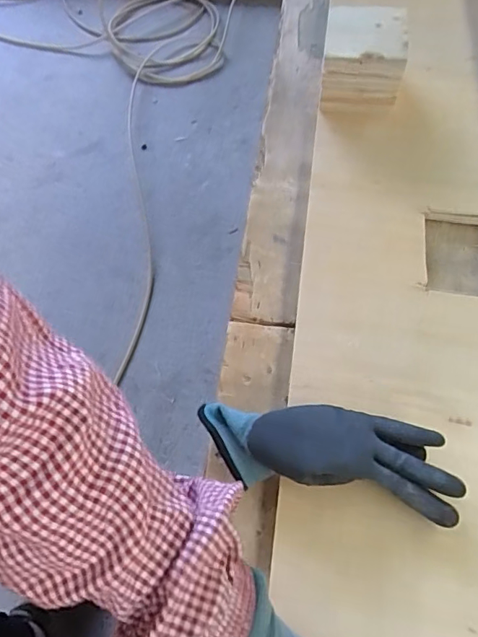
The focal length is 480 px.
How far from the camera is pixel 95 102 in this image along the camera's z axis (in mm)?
1467

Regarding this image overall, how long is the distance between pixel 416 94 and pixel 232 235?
2.451 feet

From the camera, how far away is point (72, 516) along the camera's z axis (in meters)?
0.227

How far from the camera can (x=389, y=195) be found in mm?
525

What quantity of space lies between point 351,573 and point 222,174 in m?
1.149

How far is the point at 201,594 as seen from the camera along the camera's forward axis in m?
0.265

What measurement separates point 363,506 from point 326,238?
0.258m

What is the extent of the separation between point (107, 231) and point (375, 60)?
944 millimetres

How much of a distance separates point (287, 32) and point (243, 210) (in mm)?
646

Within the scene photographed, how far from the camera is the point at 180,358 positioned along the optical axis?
115.4 cm

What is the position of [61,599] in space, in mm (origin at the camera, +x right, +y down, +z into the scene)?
(-86, 135, 246)

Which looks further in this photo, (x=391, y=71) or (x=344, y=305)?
(x=391, y=71)

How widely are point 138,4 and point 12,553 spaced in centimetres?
184.7

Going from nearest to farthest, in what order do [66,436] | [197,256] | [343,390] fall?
[66,436] → [343,390] → [197,256]

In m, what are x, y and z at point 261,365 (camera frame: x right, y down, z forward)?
(0.022, 0.044, 0.464)

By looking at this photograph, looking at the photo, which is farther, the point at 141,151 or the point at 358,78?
the point at 141,151

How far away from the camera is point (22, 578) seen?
0.802 ft

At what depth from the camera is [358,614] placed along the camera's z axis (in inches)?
14.49

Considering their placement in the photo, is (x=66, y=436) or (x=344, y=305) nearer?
(x=66, y=436)

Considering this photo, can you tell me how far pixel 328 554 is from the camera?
38.5 cm

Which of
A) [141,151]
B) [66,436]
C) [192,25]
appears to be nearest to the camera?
[66,436]

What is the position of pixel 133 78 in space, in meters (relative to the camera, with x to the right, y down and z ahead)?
(-0.346, -0.793, 1.512)

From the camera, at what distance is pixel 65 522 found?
0.227m
